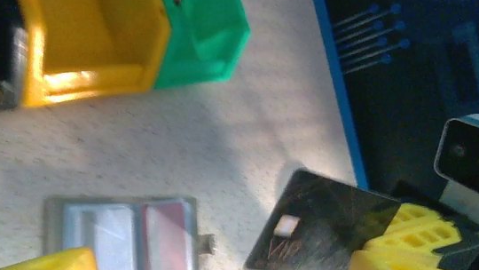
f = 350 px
- In a left-right mirrored copy of the photo, which side of the red card located at [164, 250] is the dark card located at [323, 226] on, right or left?
Options: right | left
- left
- To touch the dark card located at [323, 226] and then the red card located at [164, 250], should the gripper travel to the right or left?
Options: left | right
- left
- In a per-half count of items, which half's total, right or left, does the card holder located at [122, 253] not add to?
Options: right | left
- right
- Using a camera frame where z increases straight out from the lens, is the z value of the dark card located at [323, 226] larger than that of the red card located at [164, 250]?
Options: no | yes
- no
- At a constant speed, which of the red card located at [164, 250] or the dark card located at [323, 226] would the camera reach sooner if heading straight for it?
Options: the dark card | the red card
- the dark card
